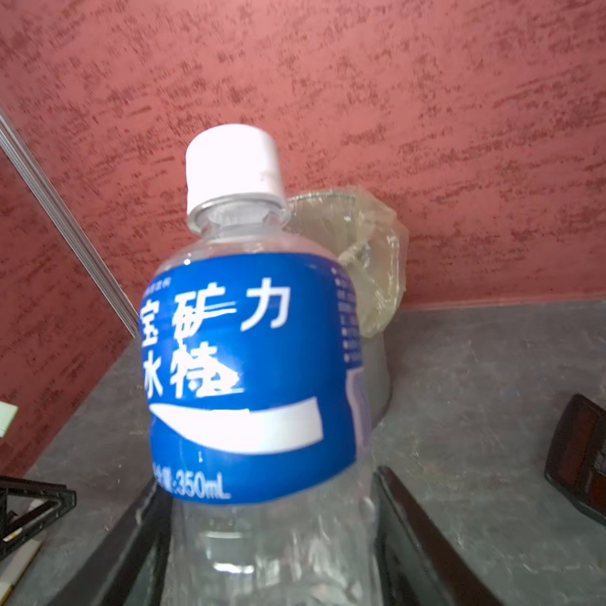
Where is the bottle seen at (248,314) left-right relative to the gripper fingers, and how far in cm? 0.3 centimetres to the left
In the gripper's own coordinates, how far up or down is the bottle from its approach axis in cm? 5.1 centimetres up
